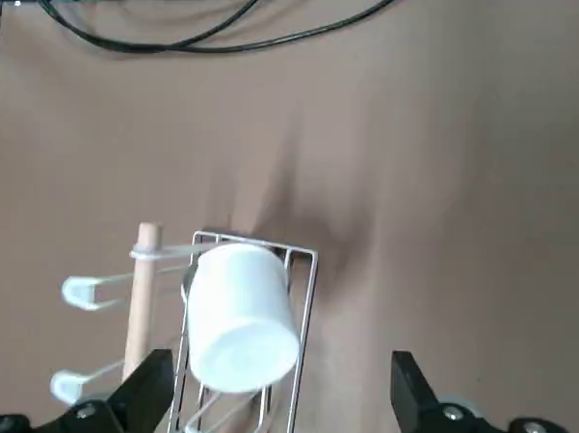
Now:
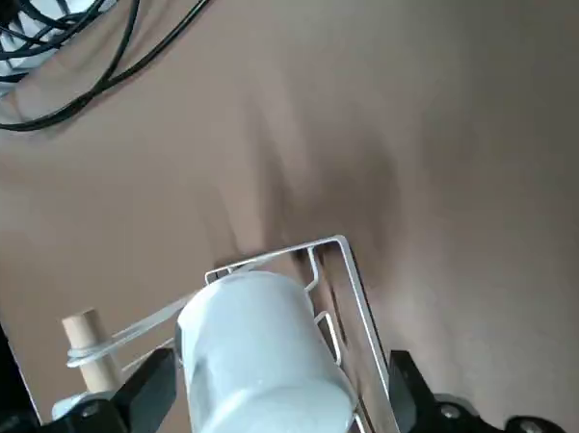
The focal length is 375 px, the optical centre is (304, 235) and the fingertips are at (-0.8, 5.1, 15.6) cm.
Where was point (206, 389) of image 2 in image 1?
[214, 310]
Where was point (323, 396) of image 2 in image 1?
[284, 339]
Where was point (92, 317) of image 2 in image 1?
[160, 231]
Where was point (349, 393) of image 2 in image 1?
[300, 344]
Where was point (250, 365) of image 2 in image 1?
[247, 304]
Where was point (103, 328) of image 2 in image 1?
[161, 241]
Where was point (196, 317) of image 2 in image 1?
[217, 261]
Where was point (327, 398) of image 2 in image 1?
[286, 341]
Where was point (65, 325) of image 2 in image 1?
[140, 227]
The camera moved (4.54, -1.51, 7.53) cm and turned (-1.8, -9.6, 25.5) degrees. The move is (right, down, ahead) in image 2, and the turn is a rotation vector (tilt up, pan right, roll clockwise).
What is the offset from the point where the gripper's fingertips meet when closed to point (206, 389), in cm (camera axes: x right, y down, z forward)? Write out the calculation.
Match in image 1: (214, 310)
Lens distortion: small
Corrected for the turn = (214, 310) rotated by (1.8, 9.6, -25.5) degrees = (314, 314)
Disparity in x = 314 − 206 = 108 px
Pixels from centre = 314 − 304 = 10 px
Depth = (focal length × move right − pixels from centre × move ahead) / disparity = (375 × 4.54 − 10 × 7.53) / 108 = (1702.5 − 75.3) / 108 = 1627.2 / 108 = 15.1 cm
Right of the camera = (x − centre x) × depth / focal length = (206 − 304) × 15.1 / 375 = -3.9 cm
Down from the camera = (y − centre y) × depth / focal length = (389 − 235) × 15.1 / 375 = 6.2 cm
Offset = (right, down, depth) − fingertips = (-3.9, 6.2, 15.1) − (-0.8, 5.1, 15.6) = (-3.1, 1.1, -0.5) cm
If I closed now, would that point be between the fingertips? maybe
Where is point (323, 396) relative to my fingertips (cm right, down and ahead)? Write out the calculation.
Match in image 1: (284, 339)
Lens distortion: small
Corrected for the turn = (284, 339) rotated by (1.8, 9.6, -25.5) degrees = (390, 313)
Disparity in y = 313 − 396 = -83 px
Pixels from centre = 313 − 235 = 78 px
Depth = (focal length × move down − pixels from centre × move ahead) / disparity = (375 × (-1.51) − 78 × 7.53) / (-83) = (-566.25 − 587.34) / (-83) = -1153.59 / (-83) = 13.9 cm
Right of the camera = (x − centre x) × depth / focal length = (323 − 304) × 13.9 / 375 = 0.7 cm
Down from the camera = (y − centre y) × depth / focal length = (396 − 235) × 13.9 / 375 = 6.0 cm
Offset = (right, down, depth) − fingertips = (0.7, 6.0, 13.9) − (-0.8, 5.1, 15.6) = (1.5, 0.9, -1.7) cm
If I closed now, would that point be between the fingertips? yes
